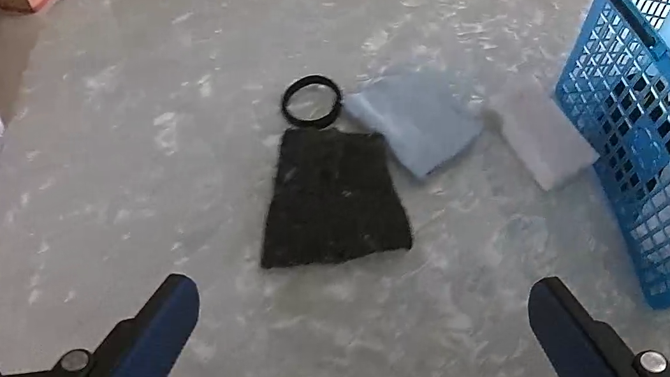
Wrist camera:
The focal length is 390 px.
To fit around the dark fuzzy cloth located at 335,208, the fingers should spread 7.5 cm.
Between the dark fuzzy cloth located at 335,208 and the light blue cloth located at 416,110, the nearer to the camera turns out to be the dark fuzzy cloth.
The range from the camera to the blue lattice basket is 19.6 cm.
